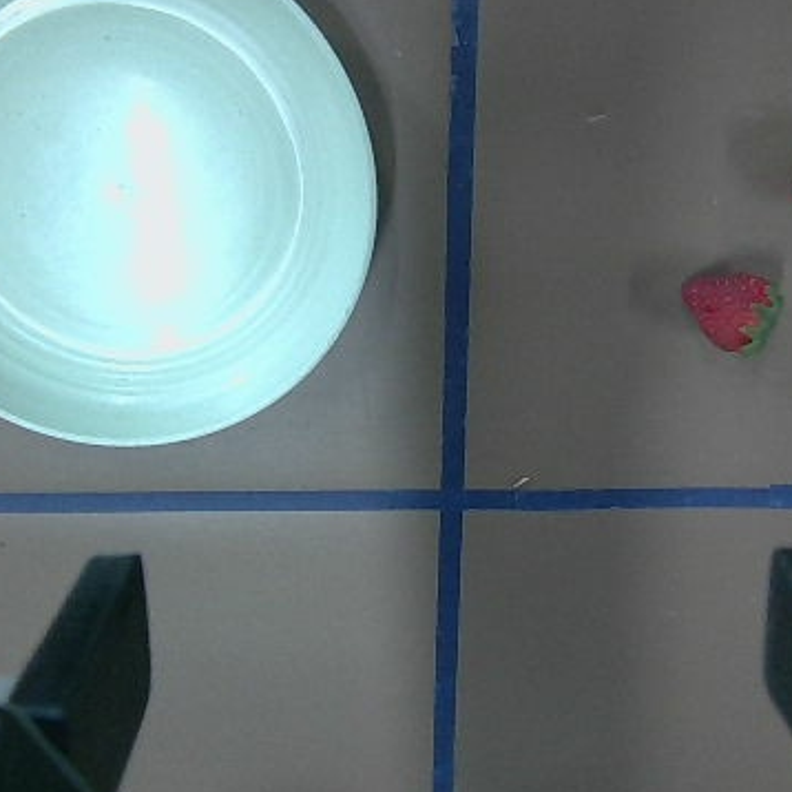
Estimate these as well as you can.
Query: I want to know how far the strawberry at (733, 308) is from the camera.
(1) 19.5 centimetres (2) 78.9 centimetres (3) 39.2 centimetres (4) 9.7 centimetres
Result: 3
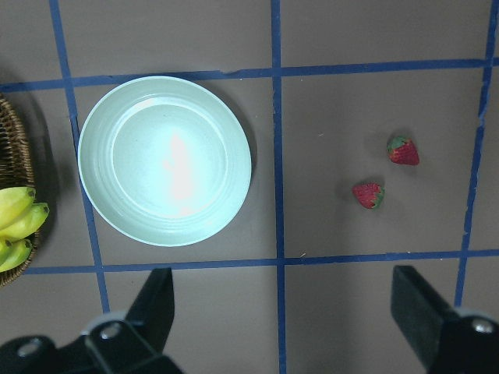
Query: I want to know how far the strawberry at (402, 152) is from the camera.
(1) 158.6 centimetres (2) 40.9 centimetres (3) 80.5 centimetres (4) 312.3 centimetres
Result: 2
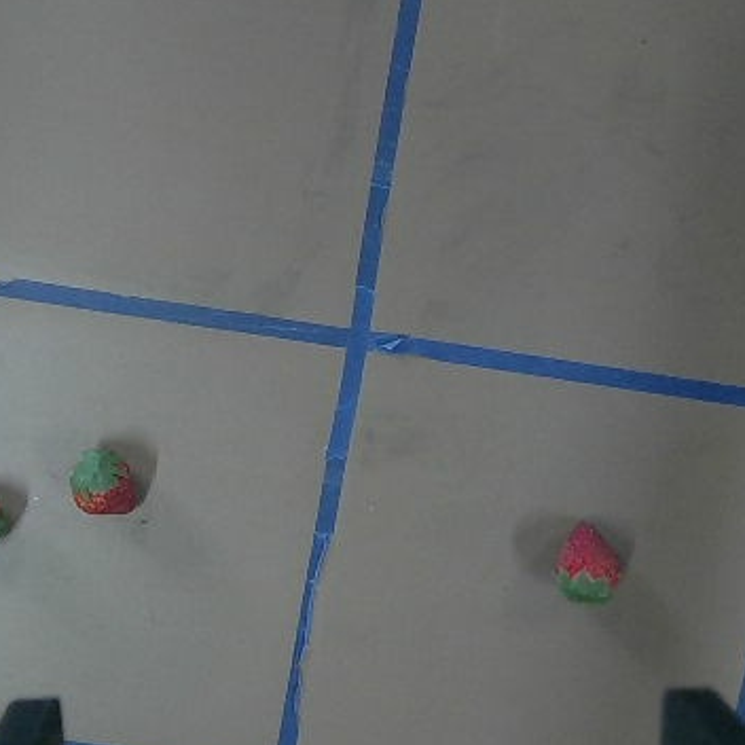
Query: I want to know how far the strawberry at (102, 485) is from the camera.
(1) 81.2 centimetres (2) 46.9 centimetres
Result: 2
